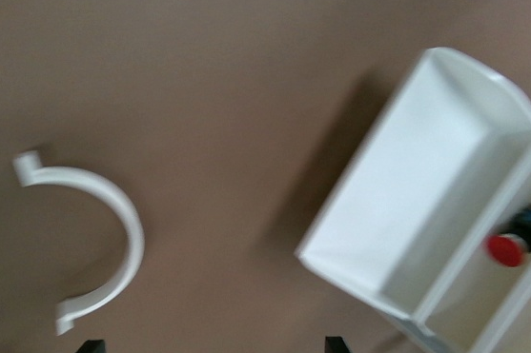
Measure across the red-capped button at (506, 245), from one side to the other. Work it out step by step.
Actual span ≈ 3.3 cm
Edge pixels: (501, 263), (510, 234)
Apparent span = √((510 - 501)² + (263 - 234)²) = 30 px
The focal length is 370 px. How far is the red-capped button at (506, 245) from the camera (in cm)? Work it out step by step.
Distance = focal length × actual span / apparent span = 370 × 3.3 / 30 = 40.7 cm
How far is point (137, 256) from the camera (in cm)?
40.0
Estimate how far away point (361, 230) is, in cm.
42.3
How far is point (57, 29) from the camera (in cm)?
31.4
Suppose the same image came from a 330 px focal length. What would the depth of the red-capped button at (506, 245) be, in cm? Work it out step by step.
Distance = focal length × actual span / apparent span = 330 × 3.3 / 30 = 36.3 cm
